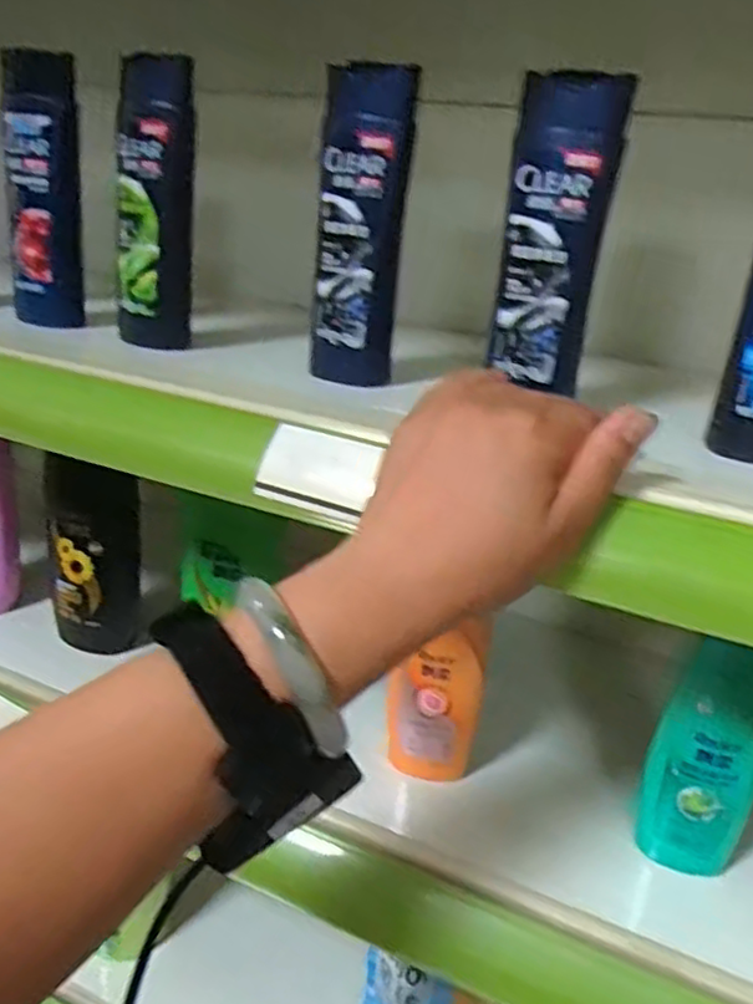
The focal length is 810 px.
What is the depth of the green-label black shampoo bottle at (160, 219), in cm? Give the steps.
Opposite edges: (157, 53), (151, 348)
True span ≈ 19.1 cm
Span in the image = sqrt((157 - 151)^2 + (348 - 53)^2) = 295 px
Depth = focal length * true span / span in the image = 810 * 19.1 / 295 = 52.4 cm
